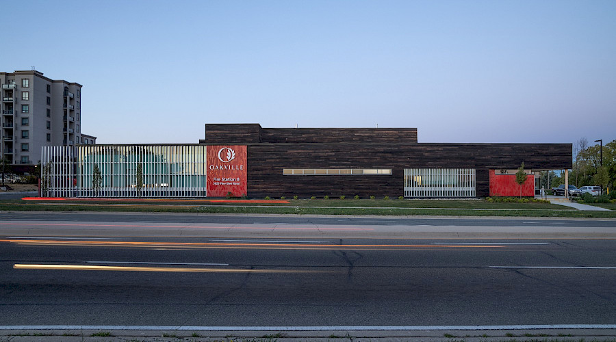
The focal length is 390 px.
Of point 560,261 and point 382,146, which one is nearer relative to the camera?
point 560,261

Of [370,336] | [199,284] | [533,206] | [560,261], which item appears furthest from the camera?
[533,206]

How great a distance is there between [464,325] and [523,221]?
19091 millimetres

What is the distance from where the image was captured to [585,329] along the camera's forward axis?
5.48m

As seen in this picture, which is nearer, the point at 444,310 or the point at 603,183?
the point at 444,310

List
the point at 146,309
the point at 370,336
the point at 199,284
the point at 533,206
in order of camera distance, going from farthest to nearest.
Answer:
the point at 533,206 → the point at 199,284 → the point at 146,309 → the point at 370,336

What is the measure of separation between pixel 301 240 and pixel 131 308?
25.0ft

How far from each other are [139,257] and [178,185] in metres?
31.4

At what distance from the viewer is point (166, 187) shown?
4019cm

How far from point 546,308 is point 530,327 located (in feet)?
3.80

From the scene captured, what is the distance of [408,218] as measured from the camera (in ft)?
75.4

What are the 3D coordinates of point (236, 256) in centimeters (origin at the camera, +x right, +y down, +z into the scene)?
(-194, 231, 1046)

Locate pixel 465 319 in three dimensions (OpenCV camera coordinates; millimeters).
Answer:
(2402, 2266, 5910)

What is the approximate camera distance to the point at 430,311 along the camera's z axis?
6234 mm

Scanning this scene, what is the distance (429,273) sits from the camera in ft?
28.8

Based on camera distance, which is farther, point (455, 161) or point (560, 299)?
point (455, 161)

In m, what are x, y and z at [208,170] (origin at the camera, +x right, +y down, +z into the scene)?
(-10.36, -0.04, 40.22)

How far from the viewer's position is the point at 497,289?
751 cm

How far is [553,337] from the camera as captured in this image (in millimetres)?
5137

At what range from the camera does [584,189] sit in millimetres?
57125

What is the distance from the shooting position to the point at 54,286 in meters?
7.47

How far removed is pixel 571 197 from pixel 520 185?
19.2ft

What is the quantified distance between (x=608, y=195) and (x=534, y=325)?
41740mm
